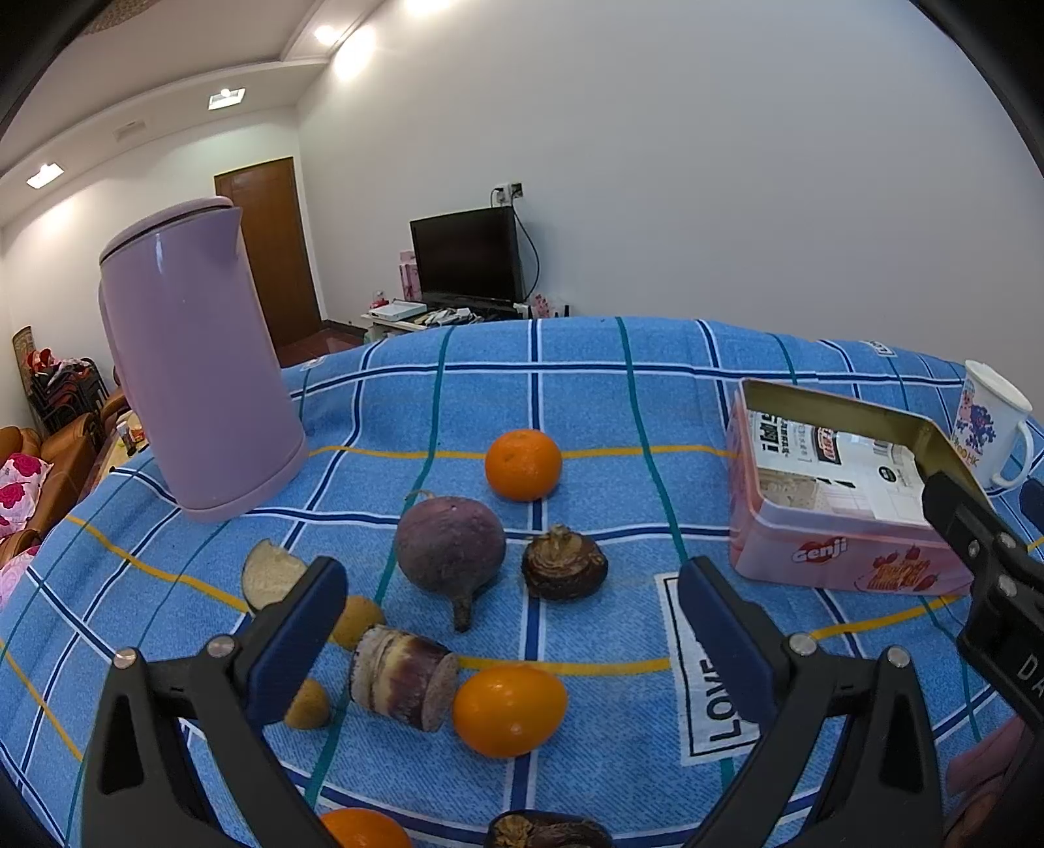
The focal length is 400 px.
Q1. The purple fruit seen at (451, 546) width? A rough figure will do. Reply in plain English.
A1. I'd estimate 0.05 meters.

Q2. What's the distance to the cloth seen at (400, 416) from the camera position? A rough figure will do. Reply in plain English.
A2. 0.32 meters, roughly.

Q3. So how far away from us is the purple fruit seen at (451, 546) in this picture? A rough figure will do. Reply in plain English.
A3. I'd estimate 0.16 meters.

